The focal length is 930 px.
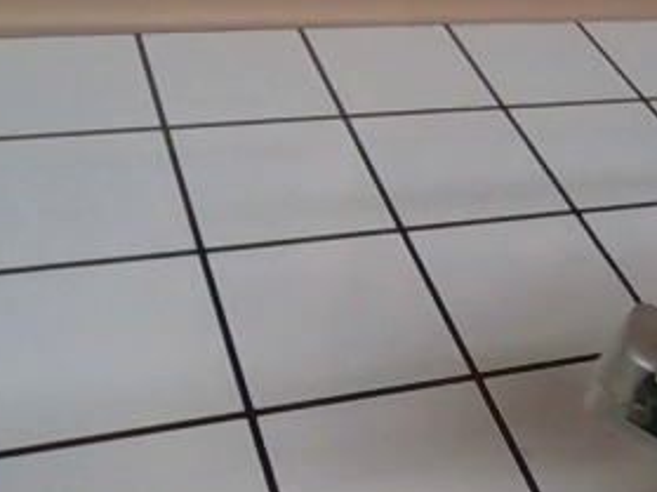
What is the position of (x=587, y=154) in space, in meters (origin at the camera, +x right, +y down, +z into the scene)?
(0.150, -0.053, 0.540)

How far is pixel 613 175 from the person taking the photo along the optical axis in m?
0.53

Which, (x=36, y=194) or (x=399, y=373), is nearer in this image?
(x=399, y=373)

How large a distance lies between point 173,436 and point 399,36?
35.1 centimetres

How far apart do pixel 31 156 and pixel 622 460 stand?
32.0cm

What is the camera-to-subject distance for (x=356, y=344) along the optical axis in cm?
40.6

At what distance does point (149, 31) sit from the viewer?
62.0 centimetres

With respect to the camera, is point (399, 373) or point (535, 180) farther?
point (535, 180)

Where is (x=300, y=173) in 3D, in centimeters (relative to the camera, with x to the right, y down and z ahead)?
(-1.4, -3.7, 49.7)

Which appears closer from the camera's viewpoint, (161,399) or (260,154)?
(161,399)

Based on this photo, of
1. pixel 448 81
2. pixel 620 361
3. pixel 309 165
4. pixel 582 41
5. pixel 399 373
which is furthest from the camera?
pixel 582 41

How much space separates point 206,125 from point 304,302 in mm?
143

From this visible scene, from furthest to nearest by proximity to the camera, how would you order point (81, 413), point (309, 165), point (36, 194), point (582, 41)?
point (582, 41) > point (309, 165) > point (36, 194) > point (81, 413)

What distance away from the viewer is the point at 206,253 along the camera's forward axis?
444mm

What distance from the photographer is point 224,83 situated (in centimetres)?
55.5

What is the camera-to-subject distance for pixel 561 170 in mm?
525

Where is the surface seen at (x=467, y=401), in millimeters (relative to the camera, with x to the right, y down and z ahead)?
(59, 66, 387)

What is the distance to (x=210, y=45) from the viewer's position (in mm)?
585

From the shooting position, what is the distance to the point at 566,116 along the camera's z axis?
56.9 centimetres

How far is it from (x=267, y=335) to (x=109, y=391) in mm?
71

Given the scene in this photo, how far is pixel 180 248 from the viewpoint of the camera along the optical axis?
444mm

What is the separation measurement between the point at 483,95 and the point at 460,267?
16.3cm

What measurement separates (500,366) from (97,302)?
6.98 inches
